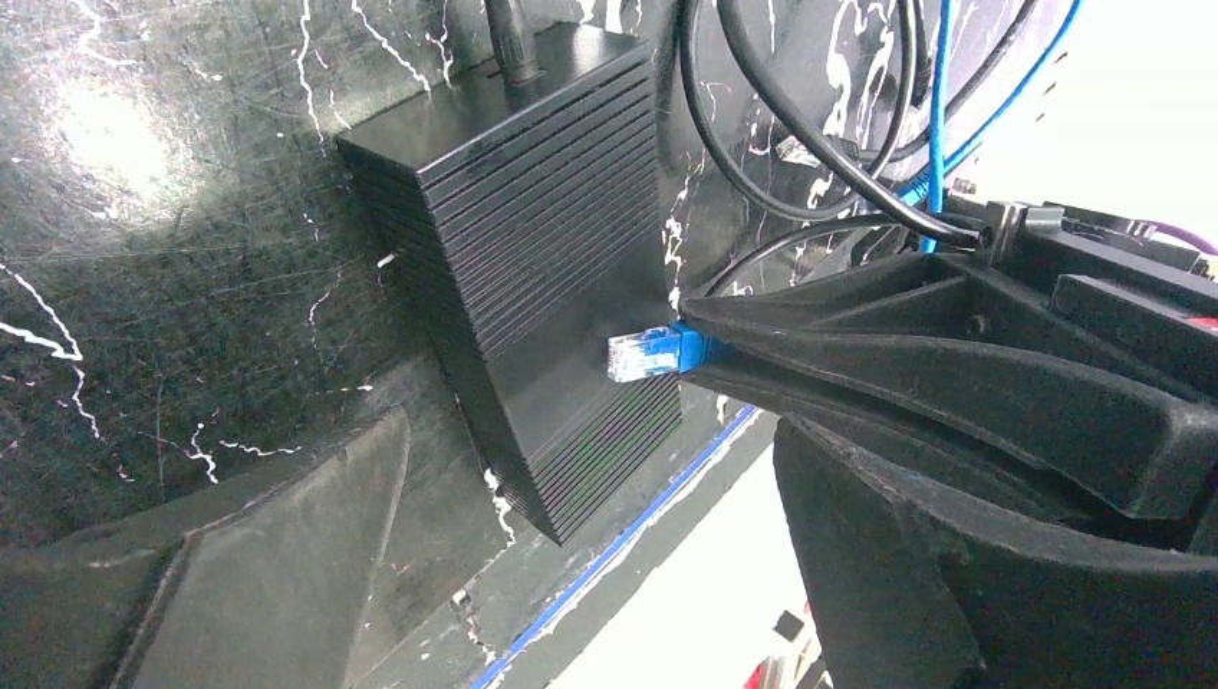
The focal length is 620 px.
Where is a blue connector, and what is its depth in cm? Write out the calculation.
Location: (670, 348)
Edge pixels: (607, 365), (713, 338)
Size in pixels = √((713 - 607)² + (365 - 338)²) = 109 px
Real size ≈ 3.3 cm
Distance from the camera = focal length × real size / size in pixels = 620 × 3.3 / 109 = 18.8 cm
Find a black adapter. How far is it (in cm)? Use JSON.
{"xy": [504, 168], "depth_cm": 12.4}
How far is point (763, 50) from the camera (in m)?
0.220
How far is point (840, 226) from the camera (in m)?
0.276
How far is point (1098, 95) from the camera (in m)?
0.556
